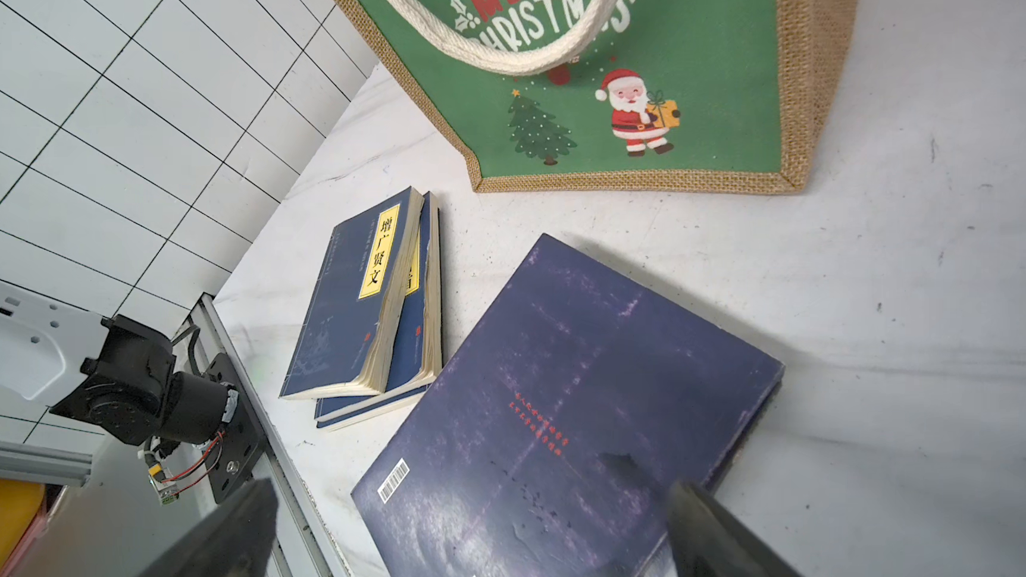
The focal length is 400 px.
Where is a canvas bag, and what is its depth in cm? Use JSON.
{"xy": [718, 17], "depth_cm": 18.0}
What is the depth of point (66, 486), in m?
0.618
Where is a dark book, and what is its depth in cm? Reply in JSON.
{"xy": [341, 359], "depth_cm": 32.7}
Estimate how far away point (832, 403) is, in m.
0.180
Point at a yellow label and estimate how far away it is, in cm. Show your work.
Position in the image: (388, 218)
Edges: (371, 295), (393, 205)
Size in the image = √((393 − 371)² + (295 − 205)²) = 93 px
Physical size ≈ 9.0 cm
Depth = focal length × physical size / size in the image = 400 × 9.0 / 93 = 38.7 cm
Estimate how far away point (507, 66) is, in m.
0.228
